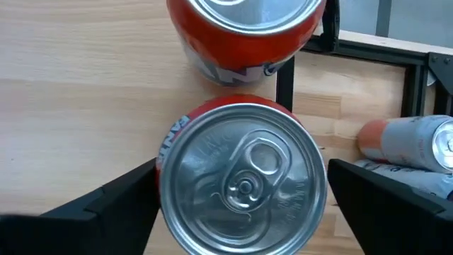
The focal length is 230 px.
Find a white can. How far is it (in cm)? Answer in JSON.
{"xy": [433, 183], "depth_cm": 21.7}
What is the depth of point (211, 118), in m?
0.085
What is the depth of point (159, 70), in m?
0.191
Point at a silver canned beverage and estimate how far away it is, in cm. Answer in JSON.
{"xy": [409, 142], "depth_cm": 25.6}
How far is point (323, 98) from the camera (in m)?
0.353
